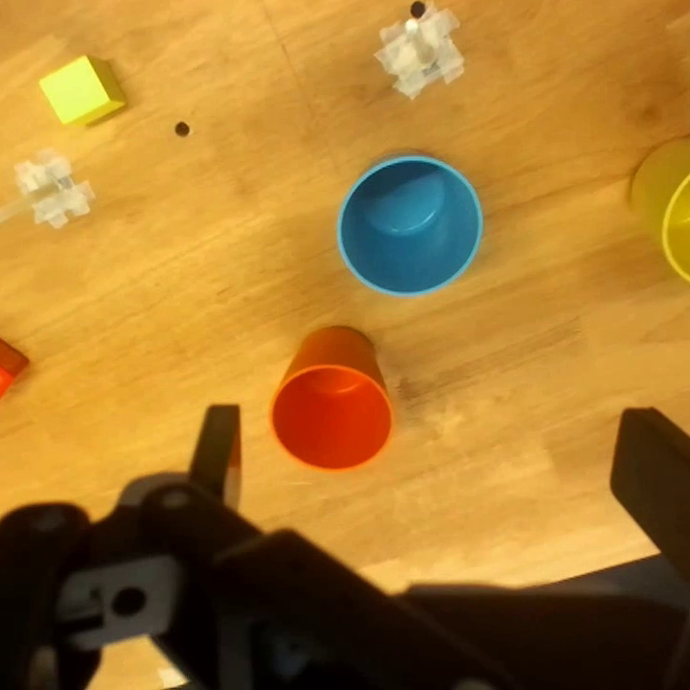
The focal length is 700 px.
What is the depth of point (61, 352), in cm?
53.0
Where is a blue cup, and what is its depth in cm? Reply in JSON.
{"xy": [411, 209], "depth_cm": 45.5}
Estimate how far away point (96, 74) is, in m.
0.41
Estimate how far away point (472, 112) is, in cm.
43.0
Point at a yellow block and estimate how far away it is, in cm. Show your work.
Position in the image: (80, 87)
Endpoints: (53, 108), (113, 75)
Size in the image = √((113 − 53)² + (108 − 75)²) = 68 px
True size ≈ 4.1 cm
Distance from the camera = focal length × true size / size in the image = 700 × 4.1 / 68 = 42.2 cm
